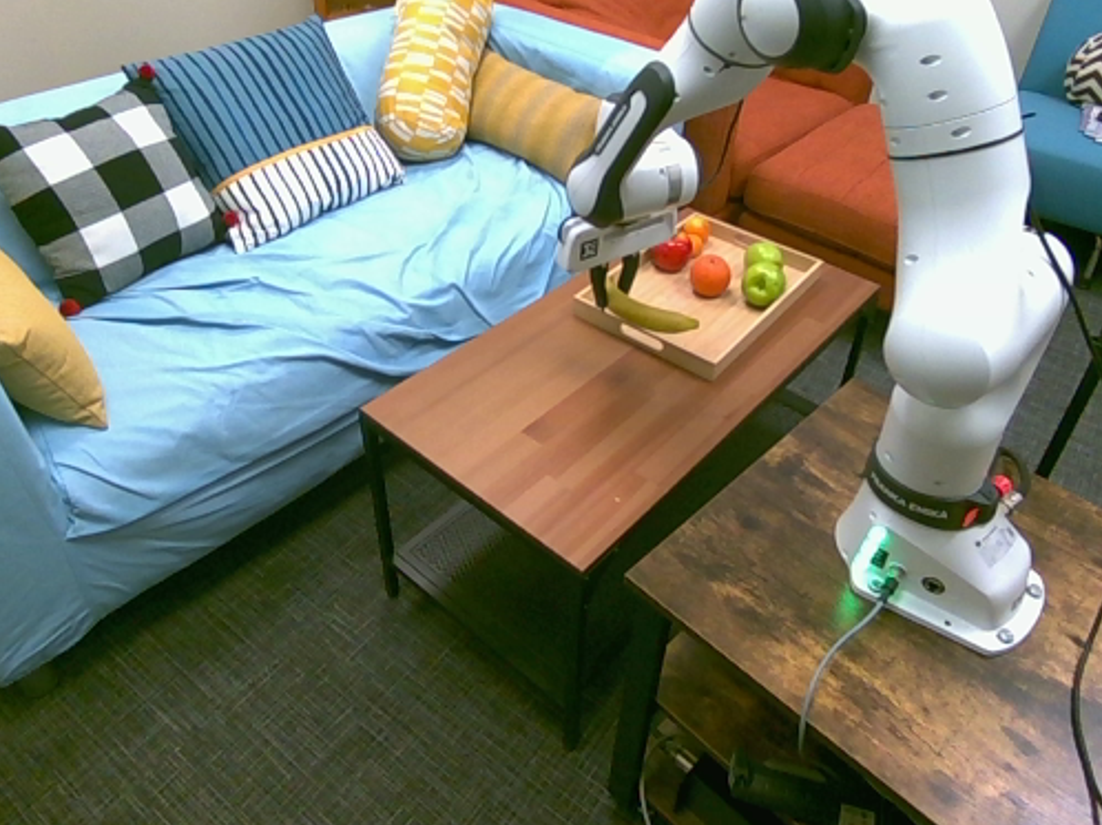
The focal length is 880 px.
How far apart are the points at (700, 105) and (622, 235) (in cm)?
34.9
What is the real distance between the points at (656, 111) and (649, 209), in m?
0.169
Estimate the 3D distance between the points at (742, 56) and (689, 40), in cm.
6.5
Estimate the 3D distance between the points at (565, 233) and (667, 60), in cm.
34.1
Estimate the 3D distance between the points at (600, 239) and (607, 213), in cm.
18.5
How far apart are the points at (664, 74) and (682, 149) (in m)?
0.185
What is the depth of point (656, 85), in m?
0.972
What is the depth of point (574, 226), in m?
1.252
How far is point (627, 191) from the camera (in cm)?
107.9
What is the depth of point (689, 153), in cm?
113.6
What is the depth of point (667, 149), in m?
1.129
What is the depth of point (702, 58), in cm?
94.2
